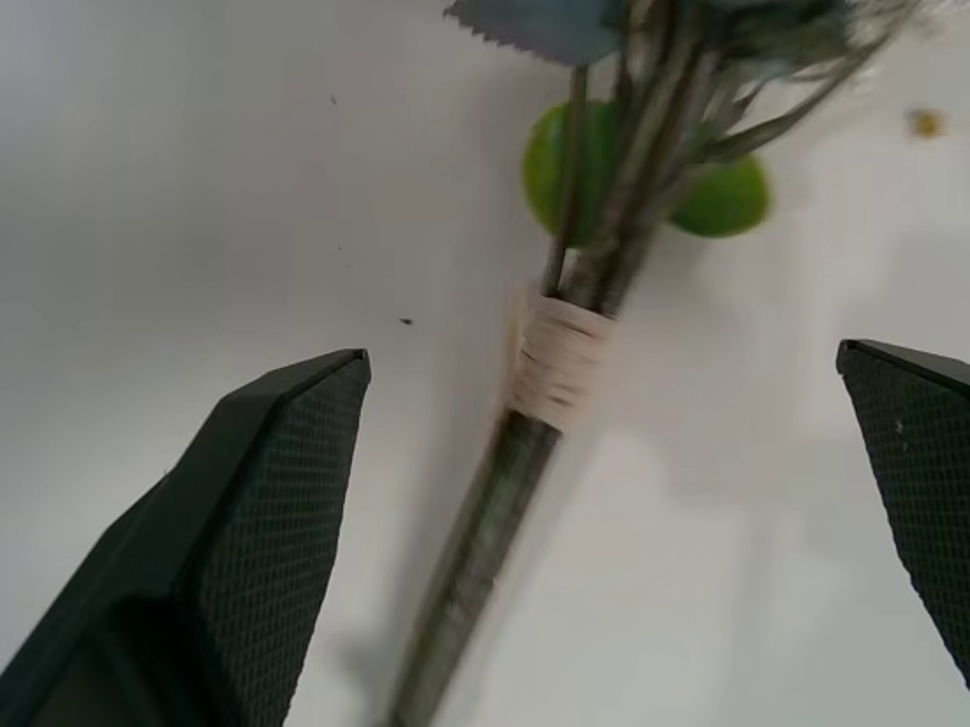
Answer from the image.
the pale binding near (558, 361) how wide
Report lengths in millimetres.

Something like 18 mm.

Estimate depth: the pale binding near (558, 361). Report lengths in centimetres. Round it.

The camera is 13 cm from the pale binding near (558, 361).

